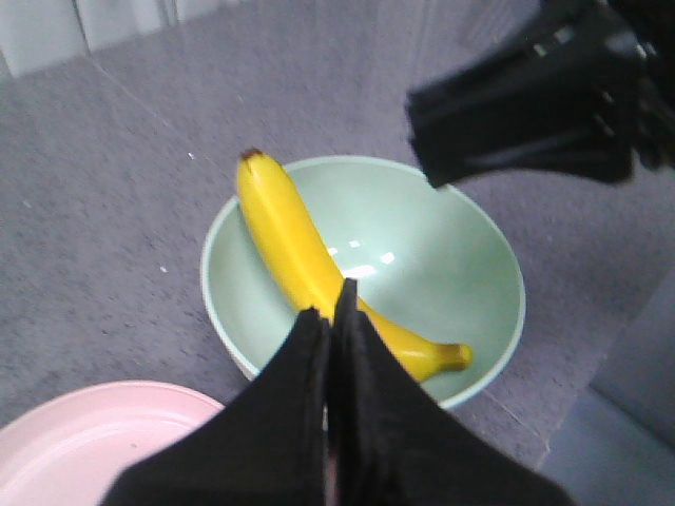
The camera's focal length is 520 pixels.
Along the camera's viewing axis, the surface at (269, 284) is 379 mm out.
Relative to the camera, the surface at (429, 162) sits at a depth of 194 mm.
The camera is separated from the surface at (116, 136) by 538 mm.
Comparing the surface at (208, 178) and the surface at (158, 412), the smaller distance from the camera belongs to the surface at (158, 412).
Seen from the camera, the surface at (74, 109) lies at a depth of 563 mm.
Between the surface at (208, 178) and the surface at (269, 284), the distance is 172 mm.
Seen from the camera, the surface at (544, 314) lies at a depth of 420 mm.
